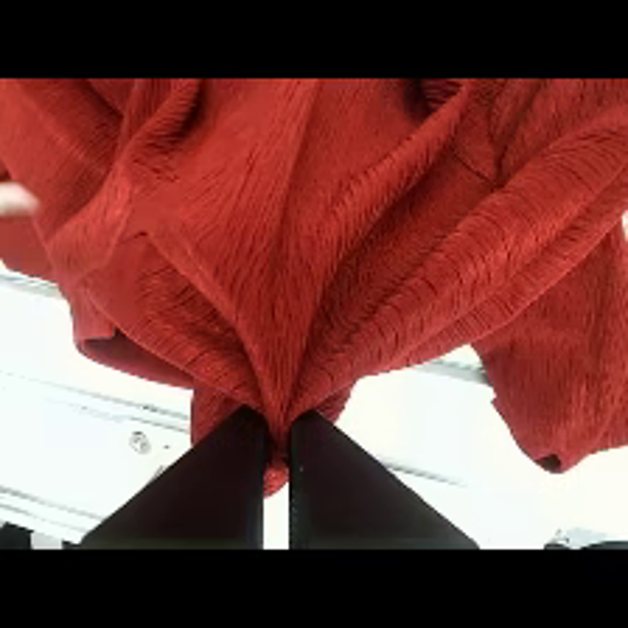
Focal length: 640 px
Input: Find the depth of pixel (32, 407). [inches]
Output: 22
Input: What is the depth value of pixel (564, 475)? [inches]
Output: 16
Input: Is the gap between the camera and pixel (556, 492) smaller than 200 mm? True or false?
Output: False.
